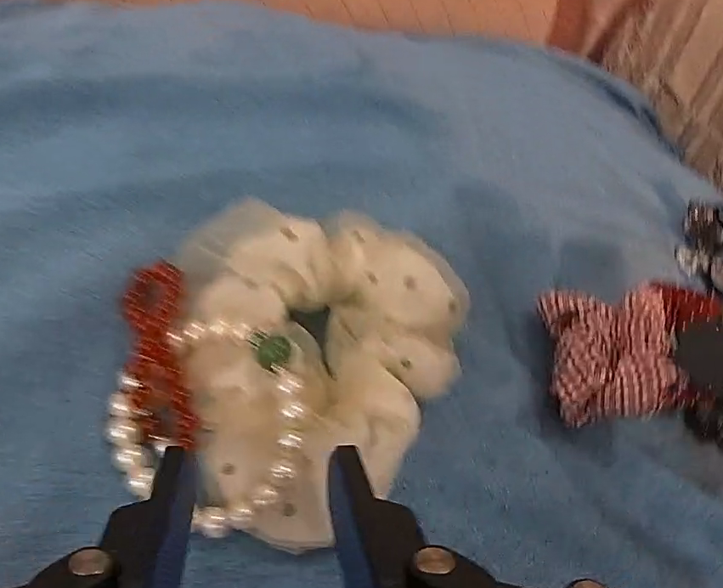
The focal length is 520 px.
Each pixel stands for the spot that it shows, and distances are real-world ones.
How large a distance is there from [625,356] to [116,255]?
232 millimetres

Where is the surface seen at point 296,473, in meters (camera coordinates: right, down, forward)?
(-0.019, 0.054, 0.149)

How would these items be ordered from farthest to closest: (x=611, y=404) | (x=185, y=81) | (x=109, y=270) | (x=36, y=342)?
1. (x=185, y=81)
2. (x=611, y=404)
3. (x=109, y=270)
4. (x=36, y=342)

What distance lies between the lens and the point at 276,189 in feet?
0.82

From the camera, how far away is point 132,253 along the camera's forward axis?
0.632ft

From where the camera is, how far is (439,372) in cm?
19.6

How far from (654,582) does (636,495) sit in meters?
0.05

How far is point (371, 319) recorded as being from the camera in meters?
0.19

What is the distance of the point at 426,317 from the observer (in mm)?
205

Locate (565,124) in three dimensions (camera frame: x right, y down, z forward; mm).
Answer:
(215, -173, 490)

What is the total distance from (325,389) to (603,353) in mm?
144

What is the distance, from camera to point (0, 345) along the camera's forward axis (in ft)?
0.48

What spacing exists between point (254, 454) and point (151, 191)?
0.13 metres

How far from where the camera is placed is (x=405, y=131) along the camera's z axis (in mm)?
339

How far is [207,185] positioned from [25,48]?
7.27 inches

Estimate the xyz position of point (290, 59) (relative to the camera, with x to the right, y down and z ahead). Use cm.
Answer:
(-4.6, -17.1, 35.2)

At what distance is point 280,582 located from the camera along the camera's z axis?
143 mm

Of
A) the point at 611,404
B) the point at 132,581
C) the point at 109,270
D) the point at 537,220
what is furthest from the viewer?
the point at 537,220

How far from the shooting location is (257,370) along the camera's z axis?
6.26 inches

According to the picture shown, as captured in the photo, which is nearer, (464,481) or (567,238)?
(464,481)

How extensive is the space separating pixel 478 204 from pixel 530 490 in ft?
0.55

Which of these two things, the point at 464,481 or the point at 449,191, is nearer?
the point at 464,481
